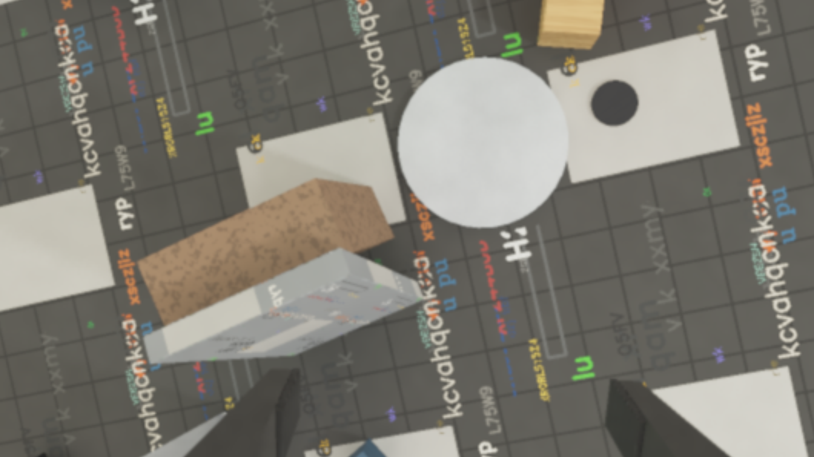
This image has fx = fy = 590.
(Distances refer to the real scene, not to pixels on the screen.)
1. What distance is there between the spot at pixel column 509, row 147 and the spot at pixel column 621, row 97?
6.5 centimeters.
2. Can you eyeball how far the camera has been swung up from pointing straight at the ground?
8°.
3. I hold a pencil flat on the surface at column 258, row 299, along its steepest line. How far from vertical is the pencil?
76°.
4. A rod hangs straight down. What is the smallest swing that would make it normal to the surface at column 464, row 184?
0°.
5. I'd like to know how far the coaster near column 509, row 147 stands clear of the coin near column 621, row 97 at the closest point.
1.5 centimeters.
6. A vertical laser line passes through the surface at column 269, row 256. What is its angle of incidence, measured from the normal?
0°.
